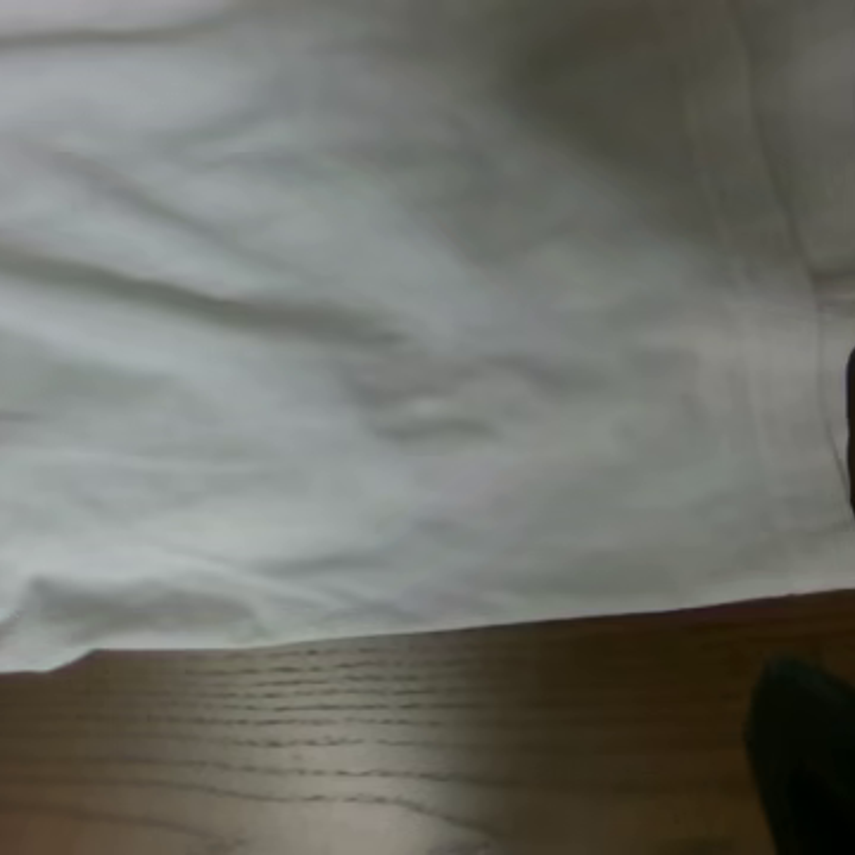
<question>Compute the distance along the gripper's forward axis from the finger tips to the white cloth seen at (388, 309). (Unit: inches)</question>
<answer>7 in</answer>
